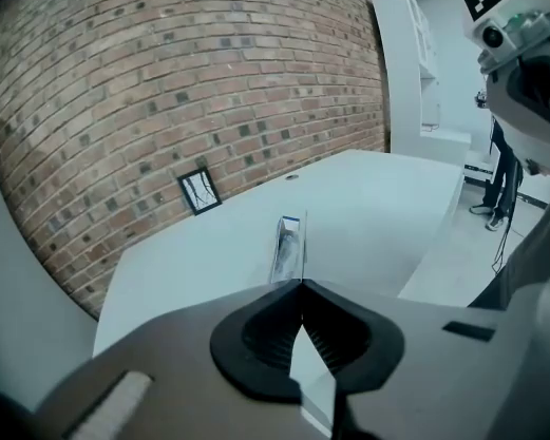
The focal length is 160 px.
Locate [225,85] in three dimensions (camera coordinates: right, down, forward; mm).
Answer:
(-197, -475, 456)

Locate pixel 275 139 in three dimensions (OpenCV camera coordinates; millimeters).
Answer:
(-6, -344, 635)

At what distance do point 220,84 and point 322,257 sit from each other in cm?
64.2

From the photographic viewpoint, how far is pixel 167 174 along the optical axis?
19.69 inches

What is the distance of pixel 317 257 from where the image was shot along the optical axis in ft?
0.944

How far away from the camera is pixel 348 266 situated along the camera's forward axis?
251 mm

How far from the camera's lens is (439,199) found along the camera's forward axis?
0.288m

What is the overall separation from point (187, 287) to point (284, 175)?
557 mm

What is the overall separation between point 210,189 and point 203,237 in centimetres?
20.9

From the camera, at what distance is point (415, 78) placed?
54.7 cm

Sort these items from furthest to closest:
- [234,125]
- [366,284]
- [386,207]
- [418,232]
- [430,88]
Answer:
[430,88] → [234,125] → [386,207] → [418,232] → [366,284]

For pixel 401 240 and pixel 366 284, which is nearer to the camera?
pixel 366 284

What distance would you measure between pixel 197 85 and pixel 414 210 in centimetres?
75.8

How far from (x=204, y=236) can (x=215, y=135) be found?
1.178 feet

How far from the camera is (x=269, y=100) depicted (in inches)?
21.66

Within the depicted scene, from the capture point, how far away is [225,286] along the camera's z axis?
292 millimetres

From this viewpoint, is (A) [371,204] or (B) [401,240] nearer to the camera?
(B) [401,240]

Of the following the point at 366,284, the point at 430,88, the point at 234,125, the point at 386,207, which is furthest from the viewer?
the point at 430,88

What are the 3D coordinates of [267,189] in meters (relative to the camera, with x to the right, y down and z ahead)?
(-0.030, -0.118, 0.609)

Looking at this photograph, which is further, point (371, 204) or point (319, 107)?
point (319, 107)

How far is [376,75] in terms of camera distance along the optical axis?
2.376 feet

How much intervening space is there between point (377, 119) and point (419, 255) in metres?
1.178

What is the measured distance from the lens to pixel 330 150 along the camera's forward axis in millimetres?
801
